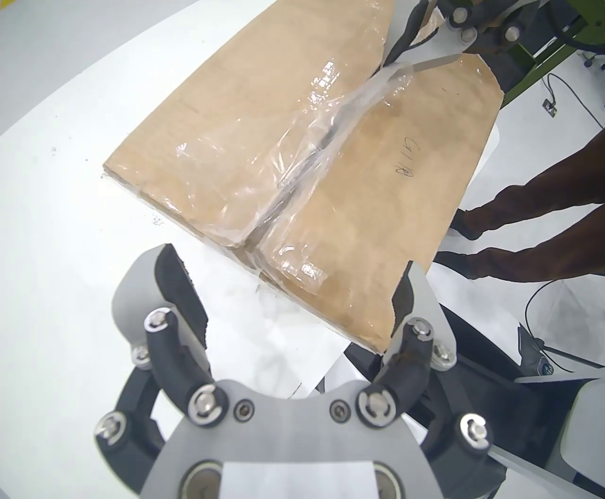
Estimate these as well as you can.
**The spot at pixel (311, 51) is less than 40 centimetres from camera, true? Return a boolean.**
True

**Please report the distance between the lens and the spot at pixel (72, 118).**
31.9 centimetres

**how much deeper in the frame is the spot at pixel (80, 176) than the spot at pixel (277, 257)**
15.7 centimetres

**What's nearer the camera in this picture, the spot at pixel (229, 375) or the spot at pixel (425, 351)?**
The spot at pixel (425, 351)

**Straight-line distance, the spot at pixel (425, 351) to the spot at pixel (277, 257)?**
9.9 centimetres

**Give the depth of the spot at pixel (306, 382) relative to the camera.**
29.8 centimetres

**How far apart, point to point, are the spot at pixel (229, 375) and the spot at pixel (306, 382)?**
10.2 centimetres

